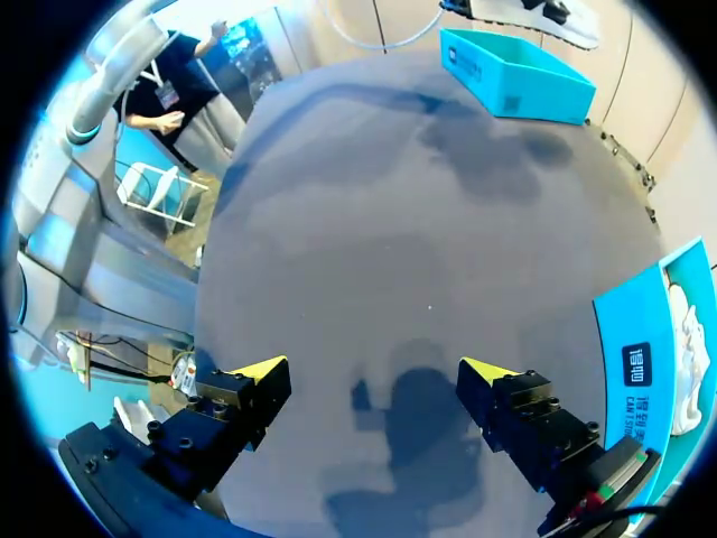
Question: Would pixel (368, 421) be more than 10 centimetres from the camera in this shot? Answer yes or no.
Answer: yes

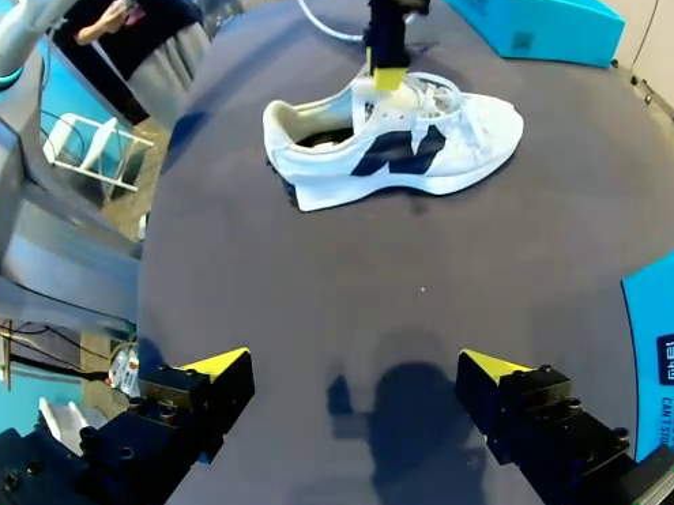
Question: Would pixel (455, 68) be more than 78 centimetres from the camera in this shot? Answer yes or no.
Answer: no

